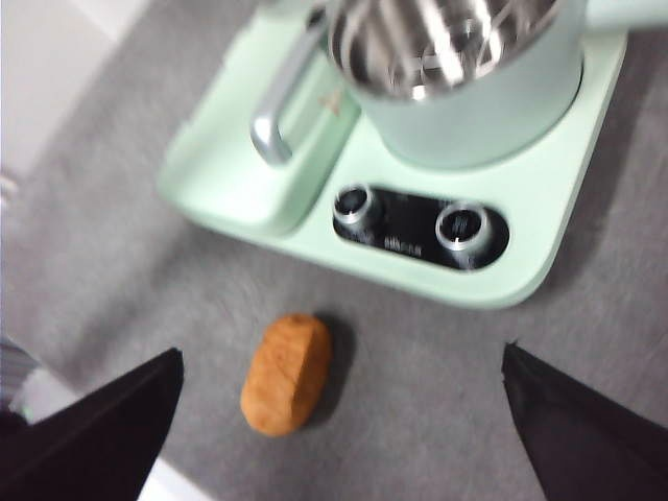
Operator: Please report the left/right offset of the orange-brown oval potato from the gripper.
Robot: left 41 mm
Operator: Along the gripper's pointing direction, would the orange-brown oval potato lie beyond a 80 mm advance? Write 1 for yes and 0 for no.
Robot: 1
